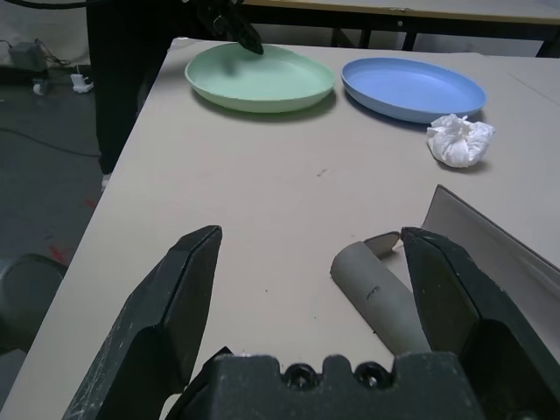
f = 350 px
Between the surface at (518, 102) and the surface at (361, 234), the greater distance from the camera belongs to the surface at (518, 102).
Comparing how far the surface at (477, 341) and the surface at (67, 255) are from the camera, the farther is the surface at (67, 255).
The distance between the lens and the surface at (158, 296) is 8 cm.
In this image, the depth of the surface at (247, 180) is roughly 30 cm.
The distance between the lens and the surface at (234, 51) is 50 cm.
